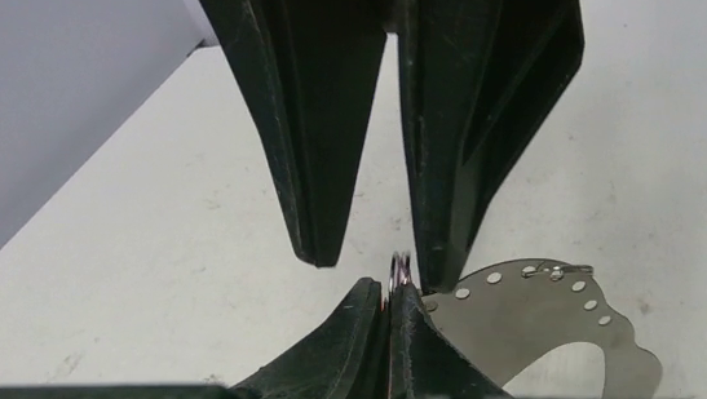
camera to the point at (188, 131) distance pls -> About 66.1 cm from the camera.
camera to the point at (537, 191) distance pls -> About 39.2 cm from the camera.
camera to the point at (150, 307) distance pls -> About 44.6 cm from the camera.
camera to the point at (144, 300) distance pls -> About 45.7 cm from the camera.
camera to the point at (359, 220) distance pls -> About 43.7 cm from the camera.
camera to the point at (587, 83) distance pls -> About 46.8 cm from the camera.
